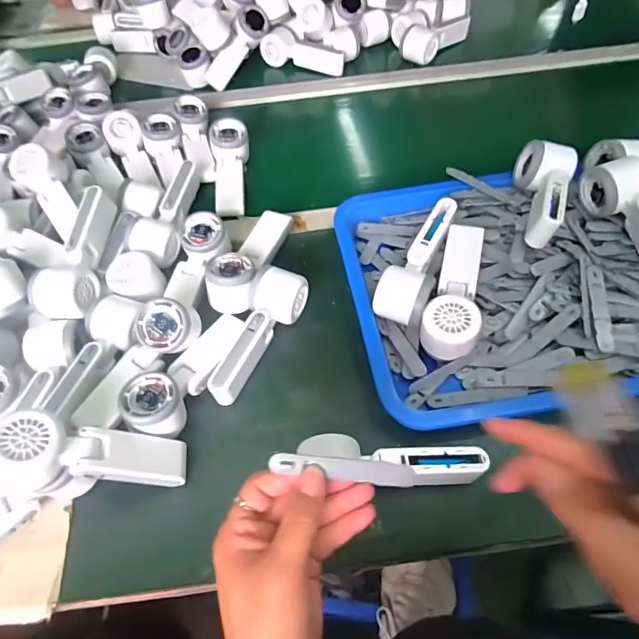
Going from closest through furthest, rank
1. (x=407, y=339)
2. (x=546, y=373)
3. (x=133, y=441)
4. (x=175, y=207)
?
(x=133, y=441) < (x=546, y=373) < (x=407, y=339) < (x=175, y=207)

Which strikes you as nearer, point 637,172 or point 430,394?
point 430,394

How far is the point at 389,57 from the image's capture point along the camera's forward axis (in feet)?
3.191

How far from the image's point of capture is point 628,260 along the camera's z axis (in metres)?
0.509

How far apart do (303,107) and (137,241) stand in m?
0.828

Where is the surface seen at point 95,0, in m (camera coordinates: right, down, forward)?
(-0.544, -0.774, 1.057)

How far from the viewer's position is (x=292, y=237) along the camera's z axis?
60.9cm

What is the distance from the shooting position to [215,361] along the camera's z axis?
48.3cm

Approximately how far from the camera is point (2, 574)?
39.7 centimetres

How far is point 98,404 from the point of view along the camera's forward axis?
0.458 m

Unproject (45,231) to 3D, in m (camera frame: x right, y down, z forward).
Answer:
(-0.361, -0.116, 0.572)

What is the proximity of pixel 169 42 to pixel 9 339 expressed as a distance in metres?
0.696

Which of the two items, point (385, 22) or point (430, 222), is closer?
point (430, 222)

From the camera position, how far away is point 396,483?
1.013 ft

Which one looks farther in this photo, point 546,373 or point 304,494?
point 546,373

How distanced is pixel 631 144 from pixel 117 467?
677mm

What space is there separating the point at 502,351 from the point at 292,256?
0.914ft

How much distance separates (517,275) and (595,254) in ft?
0.263

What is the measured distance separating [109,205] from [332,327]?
12.73 inches

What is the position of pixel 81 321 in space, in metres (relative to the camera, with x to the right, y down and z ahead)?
(-0.270, 0.002, 0.496)

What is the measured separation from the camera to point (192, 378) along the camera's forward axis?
0.468 m

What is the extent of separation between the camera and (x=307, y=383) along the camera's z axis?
1.619ft

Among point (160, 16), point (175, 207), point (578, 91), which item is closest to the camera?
point (175, 207)
